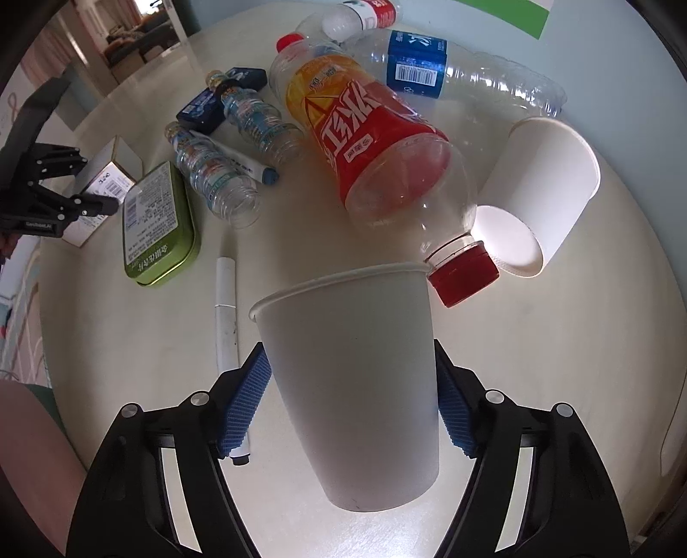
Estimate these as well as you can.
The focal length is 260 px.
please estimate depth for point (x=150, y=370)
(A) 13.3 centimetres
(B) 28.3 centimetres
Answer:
A
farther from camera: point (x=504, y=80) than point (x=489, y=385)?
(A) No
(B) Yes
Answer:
B
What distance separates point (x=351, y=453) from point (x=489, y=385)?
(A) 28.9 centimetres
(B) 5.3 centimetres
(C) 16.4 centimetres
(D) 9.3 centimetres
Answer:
D
